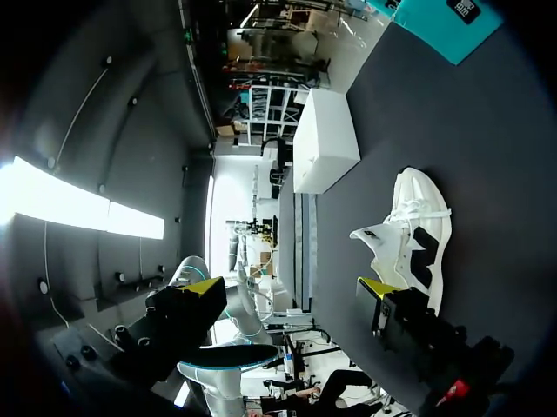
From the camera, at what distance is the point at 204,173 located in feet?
15.202

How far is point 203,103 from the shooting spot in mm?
3412

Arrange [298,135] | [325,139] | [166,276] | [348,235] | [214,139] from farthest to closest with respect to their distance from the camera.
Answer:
[214,139] → [166,276] → [298,135] → [348,235] → [325,139]

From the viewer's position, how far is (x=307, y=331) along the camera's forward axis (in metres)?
2.065

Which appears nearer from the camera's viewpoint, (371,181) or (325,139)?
(371,181)

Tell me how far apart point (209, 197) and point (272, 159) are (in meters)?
2.125

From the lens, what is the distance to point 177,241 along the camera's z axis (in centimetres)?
412.3

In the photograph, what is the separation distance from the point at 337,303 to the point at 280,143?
3524 millimetres

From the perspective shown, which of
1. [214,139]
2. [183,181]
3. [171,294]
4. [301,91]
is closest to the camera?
[171,294]

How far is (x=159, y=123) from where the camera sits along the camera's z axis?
2.689 meters

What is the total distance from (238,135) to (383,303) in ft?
18.098

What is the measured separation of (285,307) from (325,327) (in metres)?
3.849

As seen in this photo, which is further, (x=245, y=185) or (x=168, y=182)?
(x=245, y=185)

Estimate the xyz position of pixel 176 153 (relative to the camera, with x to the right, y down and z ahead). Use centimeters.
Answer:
(-284.5, -150.1, 370.1)

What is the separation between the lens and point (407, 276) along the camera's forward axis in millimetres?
216

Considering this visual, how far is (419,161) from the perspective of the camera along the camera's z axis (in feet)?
0.949

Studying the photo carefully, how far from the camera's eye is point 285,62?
2755 mm

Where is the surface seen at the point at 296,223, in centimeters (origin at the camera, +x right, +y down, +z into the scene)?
(4.2, 8.2, 151.7)

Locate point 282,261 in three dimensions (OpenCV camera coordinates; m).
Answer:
(-0.113, 0.613, 2.274)

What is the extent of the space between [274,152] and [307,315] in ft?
10.200

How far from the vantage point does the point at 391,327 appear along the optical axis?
0.062 m

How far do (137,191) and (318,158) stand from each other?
346.6cm

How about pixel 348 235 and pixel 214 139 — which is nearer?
pixel 348 235
